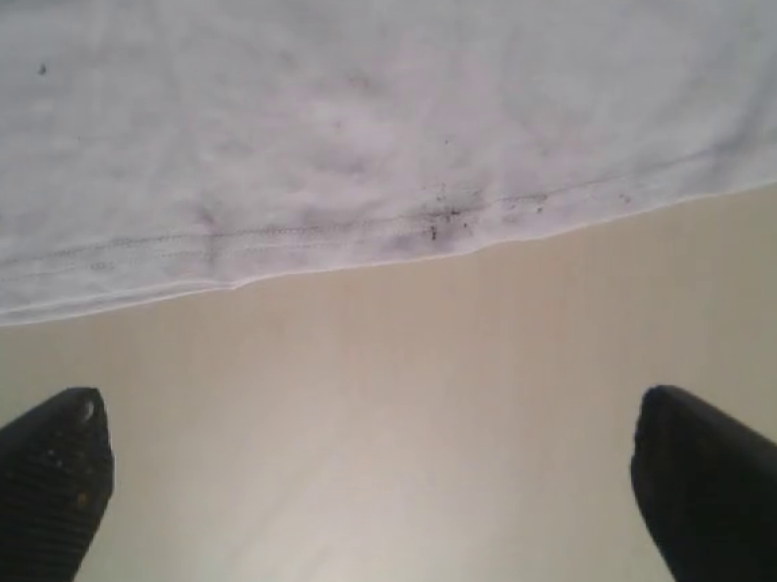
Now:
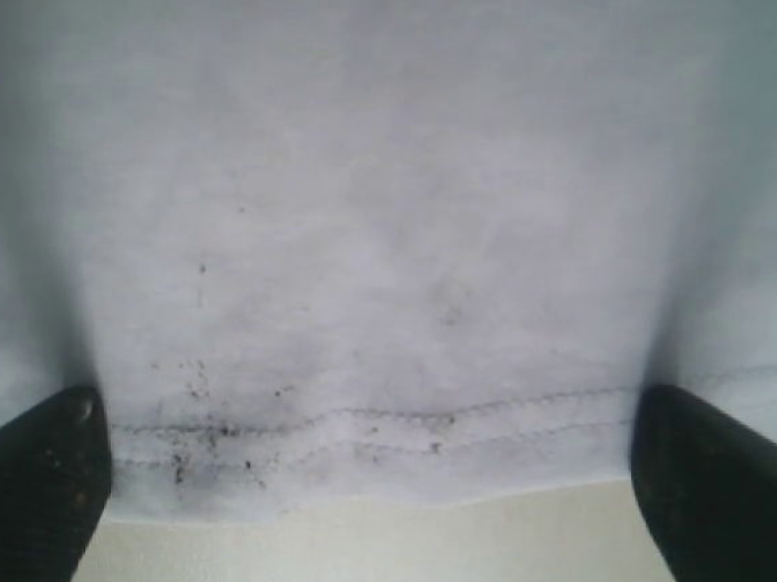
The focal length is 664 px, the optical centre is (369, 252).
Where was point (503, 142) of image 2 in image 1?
[566, 82]
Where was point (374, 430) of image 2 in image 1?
[513, 206]
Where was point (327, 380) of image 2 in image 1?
[499, 188]
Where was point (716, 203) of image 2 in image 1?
[645, 99]
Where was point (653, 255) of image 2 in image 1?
[623, 122]
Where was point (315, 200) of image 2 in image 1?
[496, 112]
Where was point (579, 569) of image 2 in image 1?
[597, 272]
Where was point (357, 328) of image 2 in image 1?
[511, 164]
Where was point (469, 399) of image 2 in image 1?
[554, 191]
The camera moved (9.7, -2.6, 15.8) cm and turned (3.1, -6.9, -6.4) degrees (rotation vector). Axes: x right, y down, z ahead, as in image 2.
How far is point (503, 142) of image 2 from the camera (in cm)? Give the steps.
Same point in image 1: (566, 82)
Lens distortion: small
With the camera's turn undone = (566, 82) rotated by (-3.1, 6.9, 6.4) degrees = (670, 141)
Shift in x = 670 − 503 = 167 px
Pixels from centre = 670 − 369 = 301 px
Depth = (focal length × move right − pixels from centre × move ahead) ÷ shift = (664 × 9.7 − 301 × 15.8) ÷ 167 = (6440.8 − 4755.8) ÷ 167 = 1685 ÷ 167 = 10.1 cm
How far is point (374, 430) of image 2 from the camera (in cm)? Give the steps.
Same point in image 1: (513, 206)
Lens distortion: small
With the camera's turn undone = (513, 206) rotated by (-3.1, 6.9, 6.4) degrees = (601, 262)
Shift in x = 601 − 374 = 227 px
Pixels from centre = 601 − 369 = 232 px
Depth = (focal length × move right − pixels from centre × move ahead) ÷ shift = (664 × 9.7 − 232 × 15.8) ÷ 227 = (6440.8 − 3665.6) ÷ 227 = 2775.2 ÷ 227 = 12.2 cm
